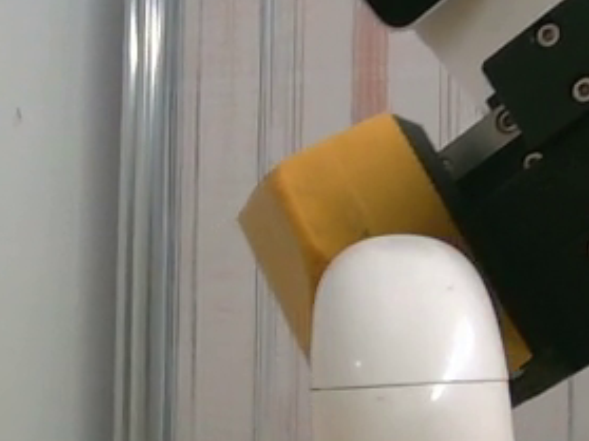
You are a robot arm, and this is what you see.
Input: The spot at pixel <450, 269> is how far from the spot at pixel <484, 43> in millimeters? Roughly is fine.
Output: About 105 mm.
Input: Depth ordering question: the spot at pixel <305, 85> in front of the spot at pixel <450, 269> relative to the camera?
Output: Nope.
Input: Which of these is closer to the viewer: the spot at pixel <142, 349> or the spot at pixel <427, 294>?
Output: The spot at pixel <427, 294>.
Input: Measure the straight-line distance from the spot at pixel <142, 349> to the spot at pixel <503, 431>. In millimeters, please. Roughly is fine.
Output: About 843 mm.
Input: Between the spot at pixel <484, 43> and the spot at pixel <290, 285>, which is nearer the lens?
Output: The spot at pixel <290, 285>.
